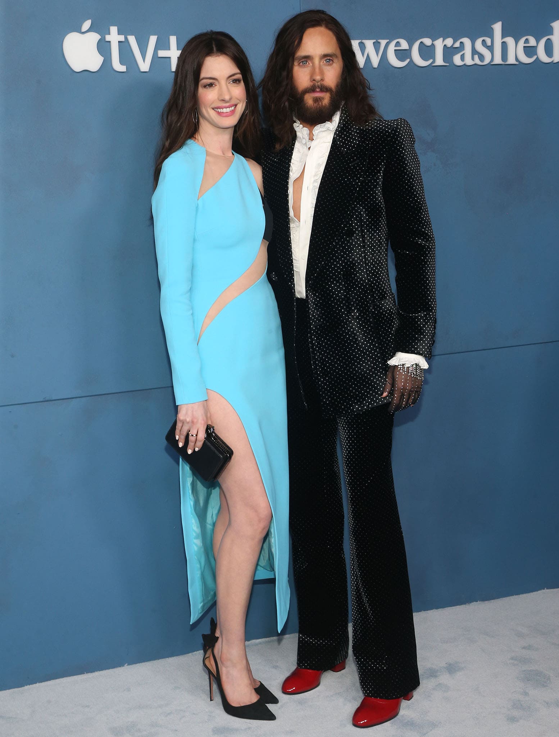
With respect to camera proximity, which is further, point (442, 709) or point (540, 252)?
point (540, 252)

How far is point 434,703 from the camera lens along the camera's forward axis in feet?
7.96

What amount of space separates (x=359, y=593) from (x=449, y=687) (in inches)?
17.3

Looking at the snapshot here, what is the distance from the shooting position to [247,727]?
2338mm

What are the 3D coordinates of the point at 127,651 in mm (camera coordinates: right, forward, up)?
(-525, 2715, -979)

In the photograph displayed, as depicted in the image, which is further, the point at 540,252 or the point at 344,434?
the point at 540,252

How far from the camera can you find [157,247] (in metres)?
2.19

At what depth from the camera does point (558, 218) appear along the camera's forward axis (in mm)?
2893

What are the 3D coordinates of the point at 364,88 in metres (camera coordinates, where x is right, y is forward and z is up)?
(0.26, 2.35, 0.84)

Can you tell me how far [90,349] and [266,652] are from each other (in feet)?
4.06

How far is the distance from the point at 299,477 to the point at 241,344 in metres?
0.52

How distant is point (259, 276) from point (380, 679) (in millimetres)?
1280

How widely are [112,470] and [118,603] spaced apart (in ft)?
1.54

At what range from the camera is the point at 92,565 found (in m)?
2.63

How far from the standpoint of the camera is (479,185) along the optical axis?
279cm

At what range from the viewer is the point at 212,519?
8.54ft

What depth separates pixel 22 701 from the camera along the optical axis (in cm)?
251

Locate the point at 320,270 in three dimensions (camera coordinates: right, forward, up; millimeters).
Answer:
(118, 2246, 281)

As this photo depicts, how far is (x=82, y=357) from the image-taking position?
2514mm

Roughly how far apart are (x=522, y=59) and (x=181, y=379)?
1.68 metres
